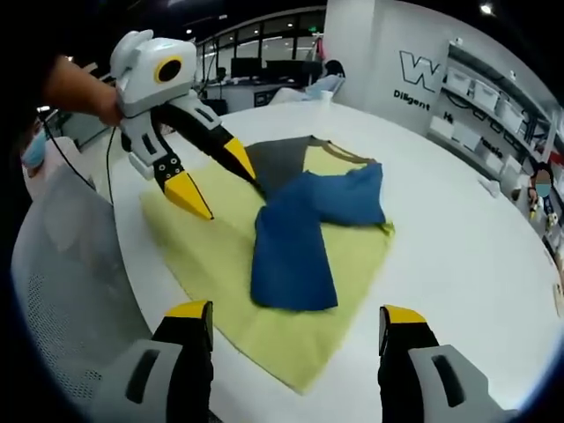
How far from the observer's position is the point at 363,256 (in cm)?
21.5

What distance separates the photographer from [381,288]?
0.609ft

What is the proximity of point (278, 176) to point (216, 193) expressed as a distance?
10.6 cm

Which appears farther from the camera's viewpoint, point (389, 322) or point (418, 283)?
point (418, 283)

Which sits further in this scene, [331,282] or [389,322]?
[331,282]

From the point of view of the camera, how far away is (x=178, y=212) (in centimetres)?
24.4

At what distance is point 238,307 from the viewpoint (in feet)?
0.534

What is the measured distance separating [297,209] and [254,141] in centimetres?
28.9

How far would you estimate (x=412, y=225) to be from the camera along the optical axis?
0.263 metres

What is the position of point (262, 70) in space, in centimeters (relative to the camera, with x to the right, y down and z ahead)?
(-48.1, -239.5, 223.0)

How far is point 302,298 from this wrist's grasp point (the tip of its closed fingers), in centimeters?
4.6

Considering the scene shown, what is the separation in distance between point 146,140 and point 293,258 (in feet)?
0.604

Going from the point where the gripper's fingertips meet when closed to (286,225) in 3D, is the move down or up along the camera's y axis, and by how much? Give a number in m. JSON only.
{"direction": "up", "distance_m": 0.050}

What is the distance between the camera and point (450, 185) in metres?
0.396

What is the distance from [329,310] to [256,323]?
0.072m

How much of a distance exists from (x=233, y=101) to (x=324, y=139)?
7.274 feet

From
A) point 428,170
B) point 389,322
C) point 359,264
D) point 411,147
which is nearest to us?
point 389,322

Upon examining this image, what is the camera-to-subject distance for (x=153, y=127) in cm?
11.8

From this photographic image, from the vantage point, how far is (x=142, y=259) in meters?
0.182

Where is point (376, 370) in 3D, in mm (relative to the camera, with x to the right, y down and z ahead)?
(80, 143, 120)

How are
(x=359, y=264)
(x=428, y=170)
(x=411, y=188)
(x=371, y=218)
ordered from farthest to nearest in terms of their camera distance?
1. (x=428, y=170)
2. (x=411, y=188)
3. (x=371, y=218)
4. (x=359, y=264)

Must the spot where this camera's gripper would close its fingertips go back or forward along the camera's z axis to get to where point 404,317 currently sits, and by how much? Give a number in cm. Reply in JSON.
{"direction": "back", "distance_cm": 4.9}

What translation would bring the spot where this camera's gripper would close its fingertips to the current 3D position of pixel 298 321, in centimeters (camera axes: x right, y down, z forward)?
(-0.6, 4.0, 3.0)

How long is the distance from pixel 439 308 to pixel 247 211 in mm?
294

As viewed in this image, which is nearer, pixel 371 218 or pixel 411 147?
pixel 371 218

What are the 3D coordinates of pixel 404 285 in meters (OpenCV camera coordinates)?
(0.135, 0.080, 0.187)

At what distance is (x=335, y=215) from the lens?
0.242 metres
